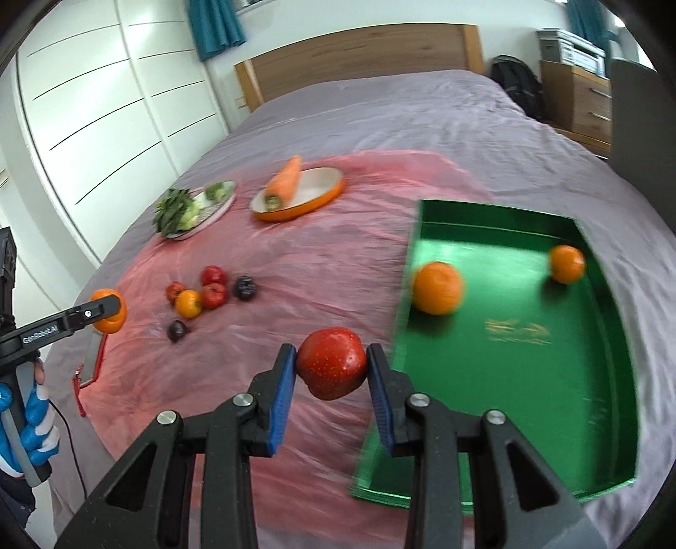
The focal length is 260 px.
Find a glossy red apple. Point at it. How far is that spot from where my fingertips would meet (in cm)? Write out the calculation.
Where the fingertips would meet: at (332, 355), depth ~ 12.9 cm
Glossy red apple: at (331, 363), depth ~ 10.1 cm
Ahead = object depth - fingertip depth = 10.1 - 12.9 = -2.8 cm
Right of the fingertips ~ -0.1 cm
Down from the fingertips ~ -0.5 cm
Total distance = sqrt(ahead**2 + right**2 + down**2) = sqrt((-2.8)**2 + (-0.1)**2 + (-0.5)**2) = 2.8 cm
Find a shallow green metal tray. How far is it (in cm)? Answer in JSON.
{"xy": [507, 359], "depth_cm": 16.5}
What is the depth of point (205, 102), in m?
1.33
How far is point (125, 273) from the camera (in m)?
0.42
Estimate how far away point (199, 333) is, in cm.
26.2
